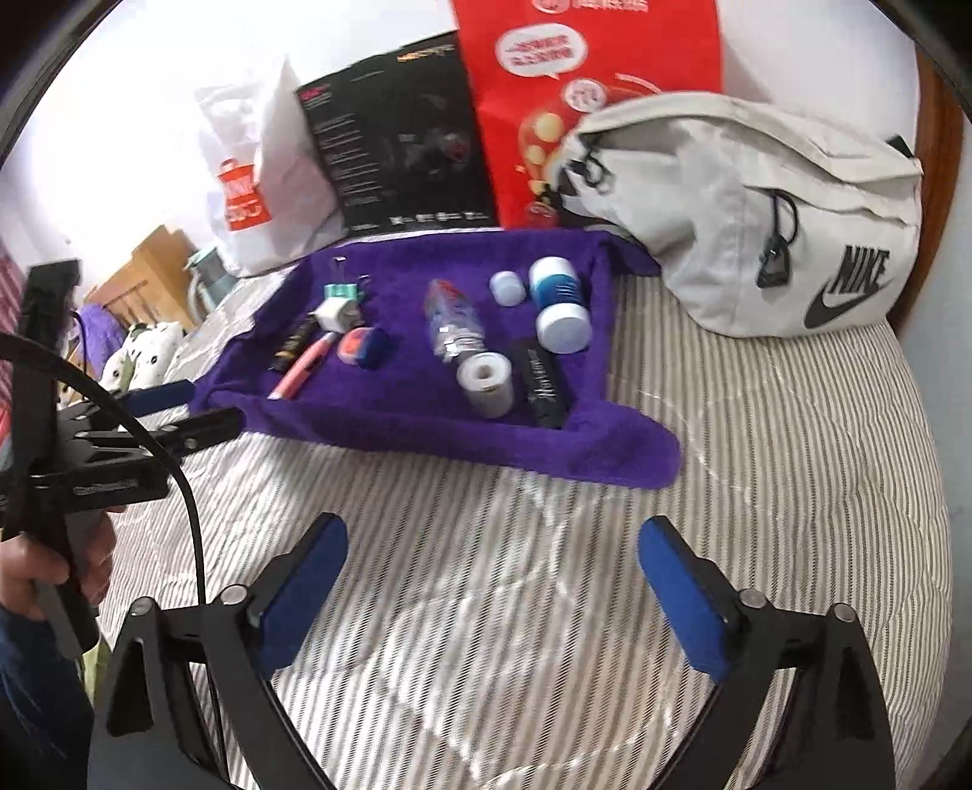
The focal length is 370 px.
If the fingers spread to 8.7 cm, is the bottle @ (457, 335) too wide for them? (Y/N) N.
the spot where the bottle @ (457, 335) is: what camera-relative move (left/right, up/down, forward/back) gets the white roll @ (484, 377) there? 1.9 cm left, 2.9 cm up, 1.3 cm forward.
